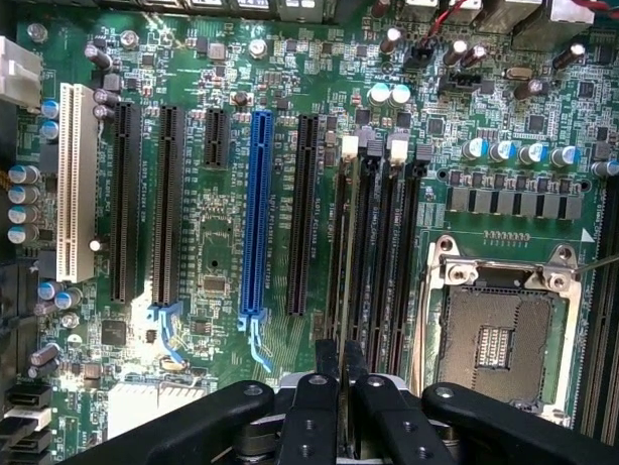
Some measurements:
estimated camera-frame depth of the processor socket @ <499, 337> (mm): 187
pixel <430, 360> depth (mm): 188
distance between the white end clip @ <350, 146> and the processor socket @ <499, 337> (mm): 114
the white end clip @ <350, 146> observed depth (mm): 164
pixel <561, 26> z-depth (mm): 155
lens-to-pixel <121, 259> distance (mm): 175
